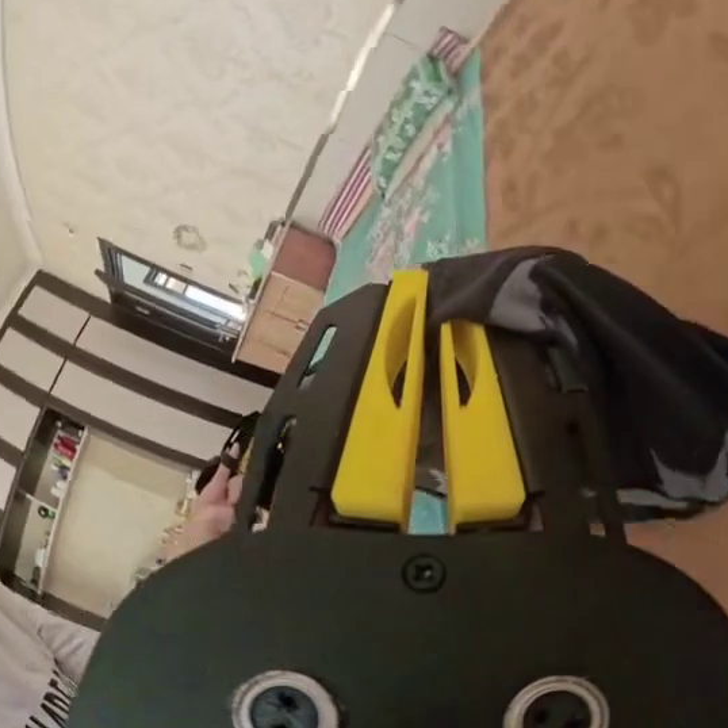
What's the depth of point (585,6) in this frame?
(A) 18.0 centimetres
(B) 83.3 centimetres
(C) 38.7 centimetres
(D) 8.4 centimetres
(C) 38.7 centimetres
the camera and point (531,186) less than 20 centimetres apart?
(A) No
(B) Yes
(A) No
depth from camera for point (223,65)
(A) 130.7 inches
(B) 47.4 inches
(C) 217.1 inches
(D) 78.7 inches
(B) 47.4 inches
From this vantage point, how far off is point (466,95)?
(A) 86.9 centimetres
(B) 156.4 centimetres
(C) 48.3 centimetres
(A) 86.9 centimetres
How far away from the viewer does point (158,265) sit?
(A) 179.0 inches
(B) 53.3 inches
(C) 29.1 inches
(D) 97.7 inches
(D) 97.7 inches
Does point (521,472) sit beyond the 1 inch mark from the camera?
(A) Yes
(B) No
(A) Yes
